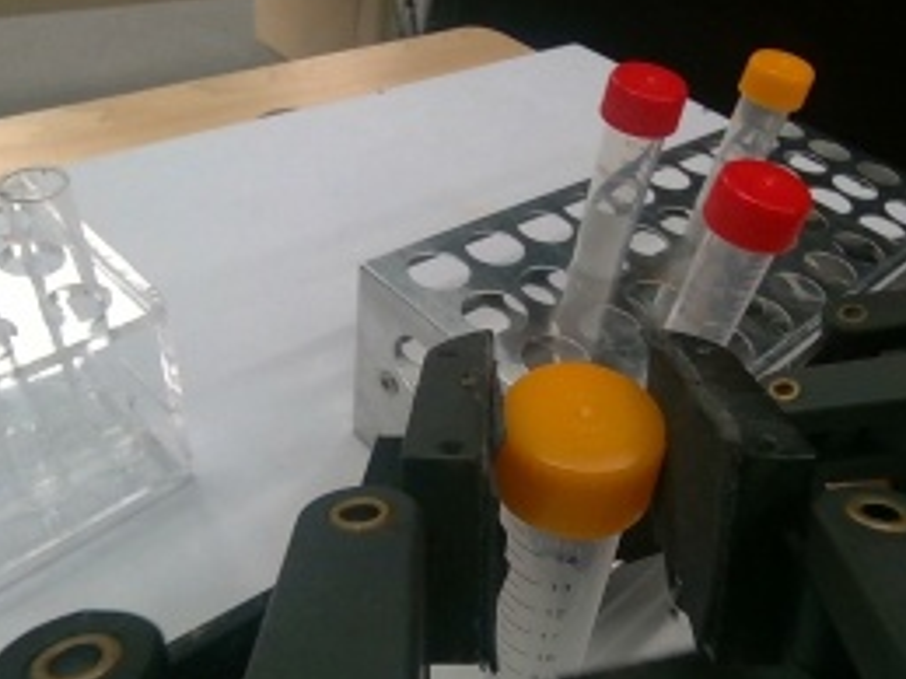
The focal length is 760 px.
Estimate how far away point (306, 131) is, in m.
0.428
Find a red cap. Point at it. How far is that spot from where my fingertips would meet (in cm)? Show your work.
Where the fingertips would meet: at (557, 435), depth ~ 11.4 cm
Red cap: at (645, 96), depth ~ 19.1 cm
Forward = object depth - fingertip depth = 19.1 - 11.4 = 7.7 cm
Right of the fingertips ~ 2.9 cm
Down from the fingertips ~ -8.0 cm
Straight-line distance = sqrt(forward**2 + right**2 + down**2) = sqrt(7.7**2 + 2.9**2 + (-8.0)**2) = 11.5 cm
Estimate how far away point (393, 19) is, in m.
1.797
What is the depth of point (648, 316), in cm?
22.6
